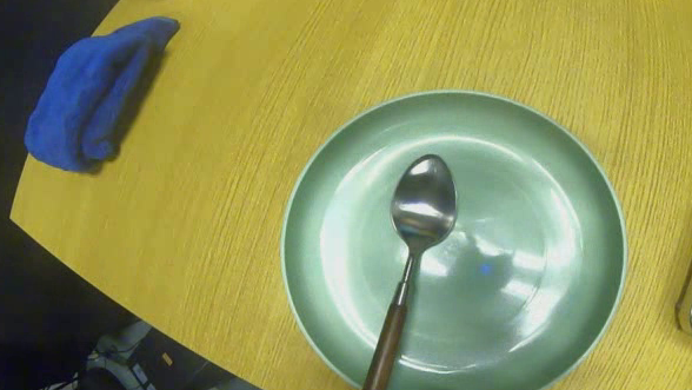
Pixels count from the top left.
- Distance of the towel seen at (92,93) from the lens? Use a full sentence.
- In this image, the depth of the towel seen at (92,93) is roughly 0.302 m.
- In the actual world, the counter seen at (270,112) is how far from the round green plate seen at (552,315)? Use a full sentence.
- The distance separating the counter seen at (270,112) and the round green plate seen at (552,315) is roughly 0.264 m.
- What's the additional depth of the counter seen at (270,112) compared with the wooden-handled steel spoon seen at (411,260)? Use a full sentence.
- How much farther the counter seen at (270,112) is than the wooden-handled steel spoon seen at (411,260) from the camera: 0.079 m.
- The wooden-handled steel spoon seen at (411,260) to the towel seen at (92,93), how far? Use a full sentence.
- The distance from the wooden-handled steel spoon seen at (411,260) to the towel seen at (92,93) is 0.336 m.
- Calculate the distance from the point at (473,251) to the point at (500,238). Use a full sentence.
- The point at (473,251) and the point at (500,238) sit about 0.019 m from each other.
- Checking: how far is the round green plate seen at (552,315) from my camera right now? Use a full sentence.
- In camera coordinates, the round green plate seen at (552,315) has a depth of 0.195 m.
- Tell me the distance from the camera to the point at (380,126). Use a full sentence.
- From the viewpoint of this photo, the point at (380,126) is 0.249 m away.
- Estimate the camera's range to the point at (198,338). Use a full sentence.
- The point at (198,338) sits 0.270 m from the camera.
